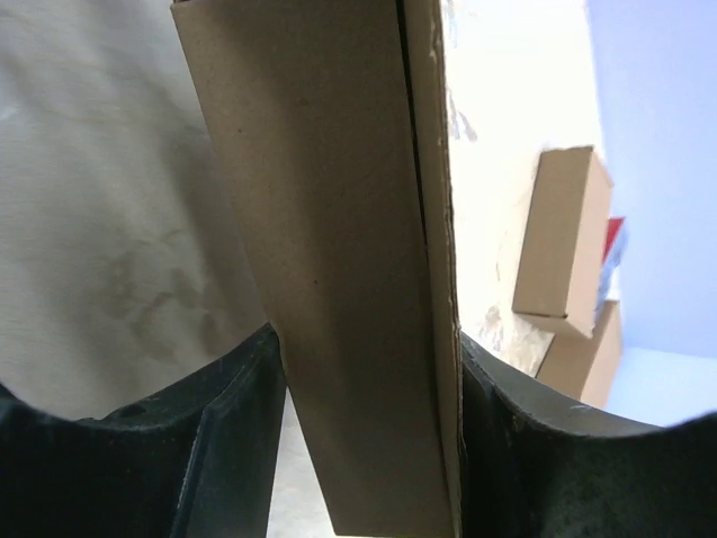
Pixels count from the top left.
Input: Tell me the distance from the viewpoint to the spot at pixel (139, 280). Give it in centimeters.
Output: about 17.6 centimeters
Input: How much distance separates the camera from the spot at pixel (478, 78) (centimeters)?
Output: about 36.7 centimeters
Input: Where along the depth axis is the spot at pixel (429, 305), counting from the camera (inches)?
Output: about 4.3 inches
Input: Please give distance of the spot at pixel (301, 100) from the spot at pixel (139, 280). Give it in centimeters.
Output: about 11.7 centimeters
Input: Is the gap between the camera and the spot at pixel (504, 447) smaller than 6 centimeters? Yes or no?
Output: no
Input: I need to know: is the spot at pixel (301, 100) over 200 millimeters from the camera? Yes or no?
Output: no
